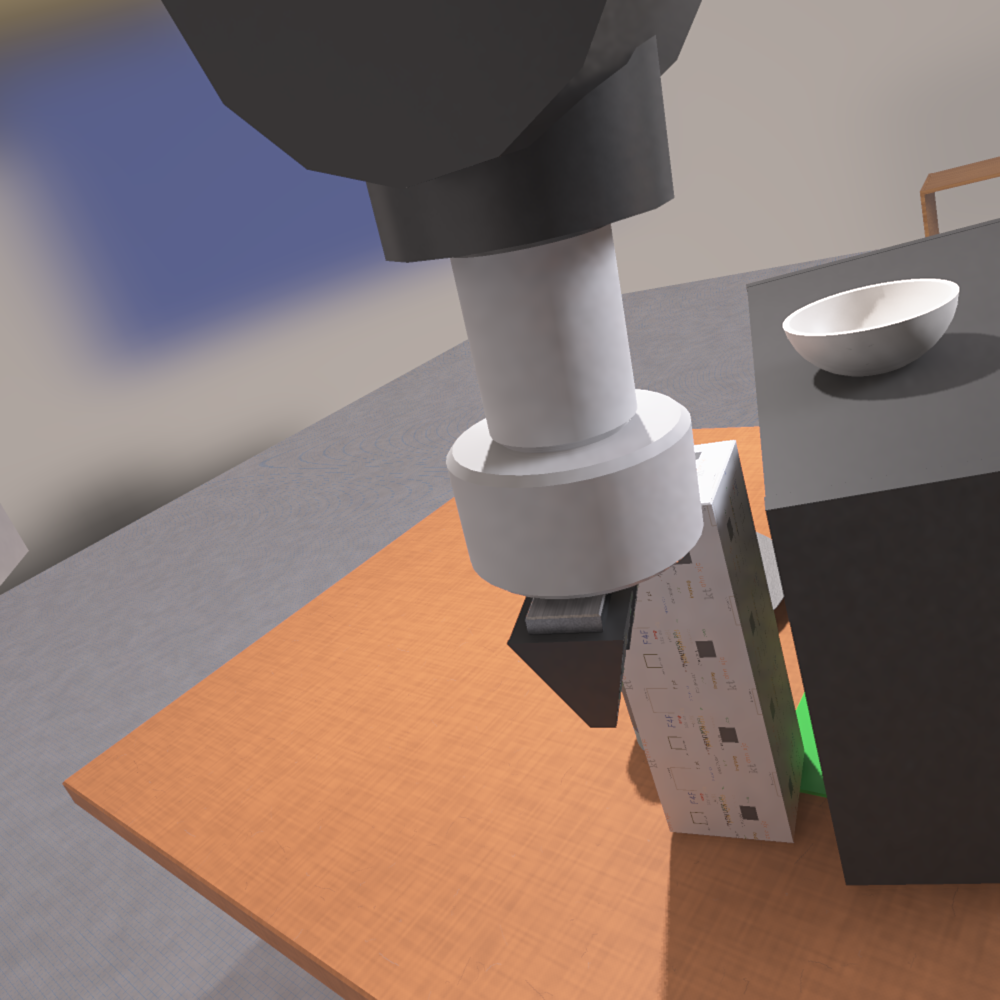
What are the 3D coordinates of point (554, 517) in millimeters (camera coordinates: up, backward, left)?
(-5, -220, -15)

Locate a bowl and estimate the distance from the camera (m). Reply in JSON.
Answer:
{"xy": [868, 312], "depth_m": 0.464}

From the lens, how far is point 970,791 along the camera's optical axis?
0.366 meters

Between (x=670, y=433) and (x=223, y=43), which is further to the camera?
(x=670, y=433)

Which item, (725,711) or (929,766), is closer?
(929,766)

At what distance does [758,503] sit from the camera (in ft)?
2.643

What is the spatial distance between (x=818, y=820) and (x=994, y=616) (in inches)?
7.09

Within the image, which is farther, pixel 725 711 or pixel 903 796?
pixel 725 711

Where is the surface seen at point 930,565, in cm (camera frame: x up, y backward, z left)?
(-2.6, -32.5, -17.0)

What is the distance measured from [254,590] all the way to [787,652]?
2.703 m

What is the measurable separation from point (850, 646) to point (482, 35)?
0.288 meters

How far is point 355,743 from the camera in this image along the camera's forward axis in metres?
0.653

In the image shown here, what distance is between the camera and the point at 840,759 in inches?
14.79

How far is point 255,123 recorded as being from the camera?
180mm

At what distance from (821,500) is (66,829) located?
2220mm

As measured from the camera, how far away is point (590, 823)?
0.500m

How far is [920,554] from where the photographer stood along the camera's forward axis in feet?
1.062

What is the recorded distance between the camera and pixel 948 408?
364mm
